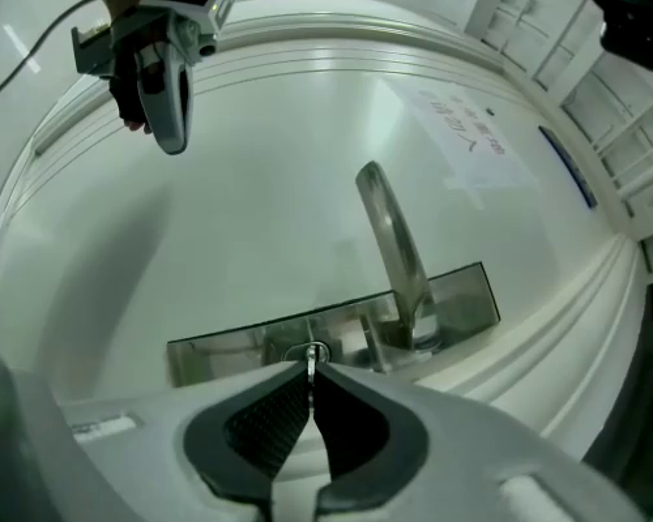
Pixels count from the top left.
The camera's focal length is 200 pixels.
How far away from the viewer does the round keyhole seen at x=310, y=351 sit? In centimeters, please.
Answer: 15 centimeters
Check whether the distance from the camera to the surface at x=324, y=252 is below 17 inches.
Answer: Yep
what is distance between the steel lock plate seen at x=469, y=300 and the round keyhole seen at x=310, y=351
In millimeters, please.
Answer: 164 millimeters
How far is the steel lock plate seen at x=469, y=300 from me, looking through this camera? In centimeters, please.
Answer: 18 centimeters
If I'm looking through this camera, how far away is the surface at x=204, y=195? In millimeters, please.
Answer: 199 millimeters
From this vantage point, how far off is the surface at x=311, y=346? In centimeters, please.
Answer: 15 centimeters
